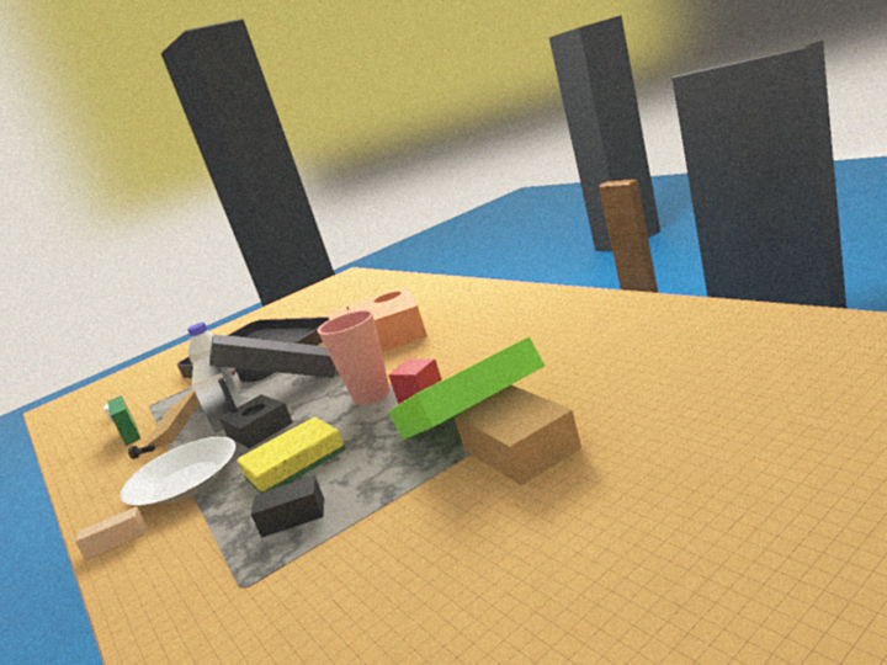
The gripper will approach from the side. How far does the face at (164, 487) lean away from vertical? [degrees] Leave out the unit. 88
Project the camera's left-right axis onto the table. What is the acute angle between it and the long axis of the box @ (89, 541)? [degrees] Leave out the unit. 20
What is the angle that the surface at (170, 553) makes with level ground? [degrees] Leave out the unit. 0
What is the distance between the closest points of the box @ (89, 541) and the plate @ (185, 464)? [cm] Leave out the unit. 0.7
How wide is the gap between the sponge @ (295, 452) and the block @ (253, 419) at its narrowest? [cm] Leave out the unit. 7.4
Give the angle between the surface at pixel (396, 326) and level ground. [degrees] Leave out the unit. 90
